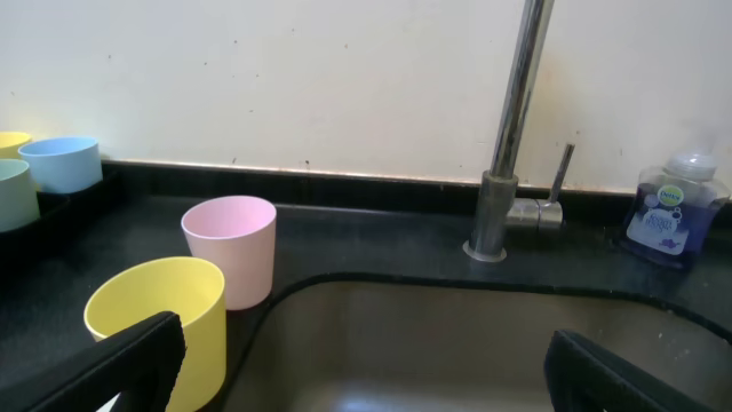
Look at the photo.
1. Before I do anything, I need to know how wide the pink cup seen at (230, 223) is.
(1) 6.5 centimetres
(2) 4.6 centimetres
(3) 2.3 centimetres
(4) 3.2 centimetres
(1) 6.5 centimetres
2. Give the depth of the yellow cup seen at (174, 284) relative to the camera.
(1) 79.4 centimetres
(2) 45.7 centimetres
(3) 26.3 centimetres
(3) 26.3 centimetres
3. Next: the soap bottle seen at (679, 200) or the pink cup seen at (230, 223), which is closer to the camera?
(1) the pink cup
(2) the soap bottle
(1) the pink cup
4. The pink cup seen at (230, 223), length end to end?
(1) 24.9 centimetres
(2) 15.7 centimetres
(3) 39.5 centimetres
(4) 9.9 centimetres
(4) 9.9 centimetres
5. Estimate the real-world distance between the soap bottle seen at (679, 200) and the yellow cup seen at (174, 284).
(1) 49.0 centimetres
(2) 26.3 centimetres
(1) 49.0 centimetres
